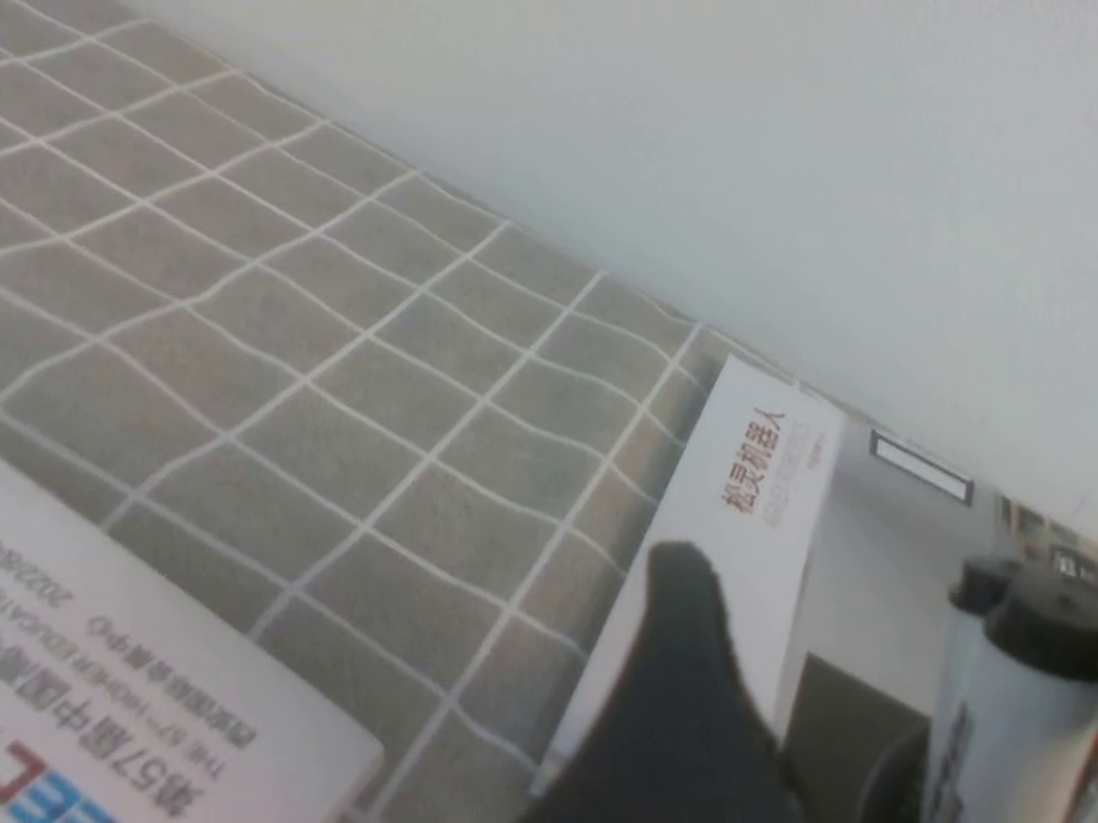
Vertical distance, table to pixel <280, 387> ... 0.0 cm
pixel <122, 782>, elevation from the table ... 2.8 cm
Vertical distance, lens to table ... 20.3 cm
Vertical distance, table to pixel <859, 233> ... 6.2 cm
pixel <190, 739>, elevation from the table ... 2.8 cm
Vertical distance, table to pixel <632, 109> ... 6.3 cm
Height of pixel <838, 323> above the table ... 2.4 cm
